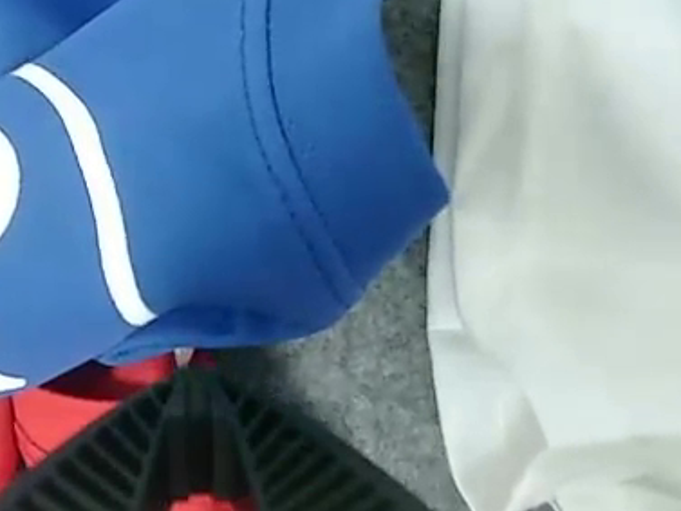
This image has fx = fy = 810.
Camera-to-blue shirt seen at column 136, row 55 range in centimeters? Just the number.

14.1

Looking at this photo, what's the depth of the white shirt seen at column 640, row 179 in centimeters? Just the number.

17.1

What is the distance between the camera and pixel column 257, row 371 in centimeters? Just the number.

19.7

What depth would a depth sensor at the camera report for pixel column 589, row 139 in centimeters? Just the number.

17.3

